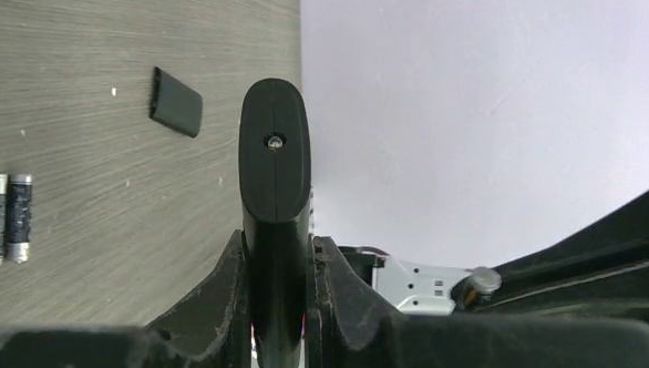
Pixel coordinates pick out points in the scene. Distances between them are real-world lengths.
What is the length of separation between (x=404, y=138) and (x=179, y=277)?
1.722 feet

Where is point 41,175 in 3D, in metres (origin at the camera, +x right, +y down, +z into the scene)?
(-0.150, -0.004, 0.243)

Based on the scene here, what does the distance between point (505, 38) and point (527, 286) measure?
66.9 cm

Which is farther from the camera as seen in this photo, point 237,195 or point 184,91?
point 237,195

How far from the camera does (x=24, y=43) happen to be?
0.230 meters

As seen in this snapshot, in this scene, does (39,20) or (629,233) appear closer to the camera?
(629,233)

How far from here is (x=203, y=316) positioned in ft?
0.257

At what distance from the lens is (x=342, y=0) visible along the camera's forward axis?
791 mm

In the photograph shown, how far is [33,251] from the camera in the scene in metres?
0.240

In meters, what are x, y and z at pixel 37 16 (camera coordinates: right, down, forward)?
(-0.149, -0.087, 0.237)

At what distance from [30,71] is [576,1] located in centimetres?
76.5

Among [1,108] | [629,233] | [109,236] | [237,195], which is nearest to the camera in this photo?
[629,233]

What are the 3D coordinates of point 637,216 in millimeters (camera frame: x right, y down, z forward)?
(121, 13, 192)

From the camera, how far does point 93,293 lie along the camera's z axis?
0.942 feet

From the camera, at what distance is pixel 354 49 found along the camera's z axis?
0.805 meters

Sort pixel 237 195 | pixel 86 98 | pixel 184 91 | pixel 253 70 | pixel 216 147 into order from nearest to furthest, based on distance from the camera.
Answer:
pixel 86 98
pixel 184 91
pixel 216 147
pixel 237 195
pixel 253 70

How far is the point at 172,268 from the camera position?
383mm

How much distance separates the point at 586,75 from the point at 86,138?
0.743 metres

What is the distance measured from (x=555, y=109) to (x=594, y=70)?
78 millimetres

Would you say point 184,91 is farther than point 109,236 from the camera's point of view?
Yes

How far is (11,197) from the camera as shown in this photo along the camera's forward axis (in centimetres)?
22.0

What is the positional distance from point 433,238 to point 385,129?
21.2cm

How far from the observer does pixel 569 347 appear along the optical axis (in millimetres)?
34
